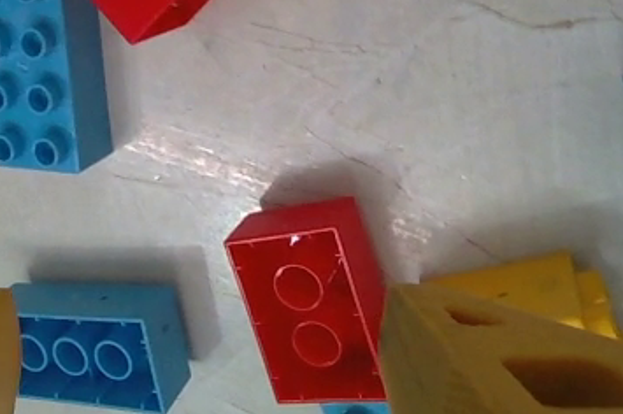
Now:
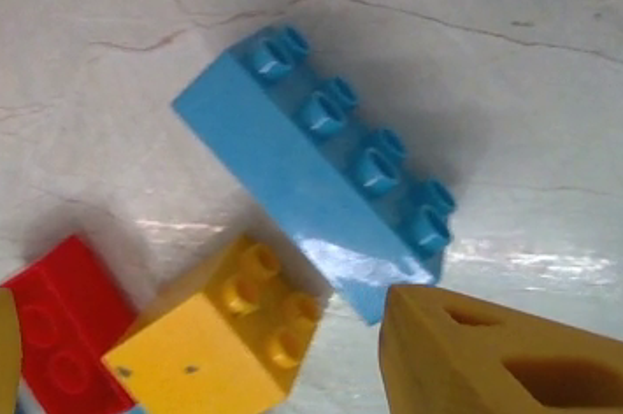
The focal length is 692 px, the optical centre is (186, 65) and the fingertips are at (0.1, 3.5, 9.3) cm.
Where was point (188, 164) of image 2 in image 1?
[529, 161]
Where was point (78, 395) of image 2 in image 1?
[320, 368]
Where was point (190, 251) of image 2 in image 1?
[486, 251]
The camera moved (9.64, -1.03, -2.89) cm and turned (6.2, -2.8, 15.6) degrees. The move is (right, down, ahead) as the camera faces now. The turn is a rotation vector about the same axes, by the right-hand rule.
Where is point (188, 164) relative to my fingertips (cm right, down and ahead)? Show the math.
Same point in image 1: (529, 161)
Lens distortion: small
Without the rotation = (529, 161) rotated by (-6.2, 2.8, -15.6) degrees = (601, 136)
Shift in x = 601 - 188 = 413 px
Pixels from centre = 601 - 186 = 415 px
Depth = (focal length * move right - pixels from centre * move ahead) / shift = (692 * 9.64 - 415 * (-2.89)) / 413 = (6670.88 - (-1199.35)) / 413 = 7870.23 / 413 = 19.1 cm
Right of the camera = (x - centre x) * depth / focal length = (188 - 186) * 19.1 / 692 = 0.1 cm
Down from the camera = (y - centre y) * depth / focal length = (164 - 65) * 19.1 / 692 = 2.7 cm
Offset = (right, down, depth) - fingertips = (0.1, 2.7, 19.1) - (0.1, 3.5, 9.3) = (0.0, -0.8, 9.8) cm
Between the fingers? no
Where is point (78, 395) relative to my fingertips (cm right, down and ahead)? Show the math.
Same point in image 1: (320, 368)
Lens distortion: small
Without the rotation = (320, 368) rotated by (-6.2, 2.8, -15.6) degrees = (456, 410)
Shift in x = 456 - 78 = 378 px
Pixels from centre = 456 - 186 = 270 px
Depth = (focal length * move right - pixels from centre * move ahead) / shift = (692 * 9.64 - 270 * (-2.89)) / 378 = (6670.88 - (-780.3)) / 378 = 7451.18 / 378 = 19.7 cm
Right of the camera = (x - centre x) * depth / focal length = (78 - 186) * 19.7 / 692 = -3.1 cm
Down from the camera = (y - centre y) * depth / focal length = (395 - 65) * 19.7 / 692 = 9.4 cm
Offset = (right, down, depth) - fingertips = (-3.1, 9.4, 19.7) - (0.1, 3.5, 9.3) = (-3.2, 5.9, 10.4) cm
Between the fingers? no
